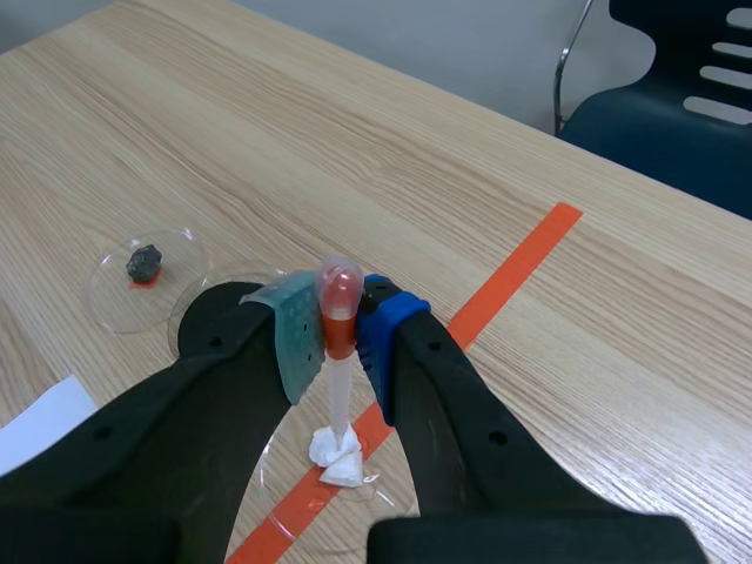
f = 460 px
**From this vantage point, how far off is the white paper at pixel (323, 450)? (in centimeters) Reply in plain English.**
Somewhere near 25.1 cm.

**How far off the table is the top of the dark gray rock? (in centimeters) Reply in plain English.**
Its top is 2.0 cm up.

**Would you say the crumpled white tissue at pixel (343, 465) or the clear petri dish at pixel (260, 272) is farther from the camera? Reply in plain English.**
The clear petri dish, it's more distant.

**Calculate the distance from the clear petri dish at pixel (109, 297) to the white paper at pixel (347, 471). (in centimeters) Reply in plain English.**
That's roughly 22.3 cm.

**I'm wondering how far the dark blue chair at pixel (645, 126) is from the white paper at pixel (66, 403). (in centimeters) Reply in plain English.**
Somewhere around 91.0 cm.

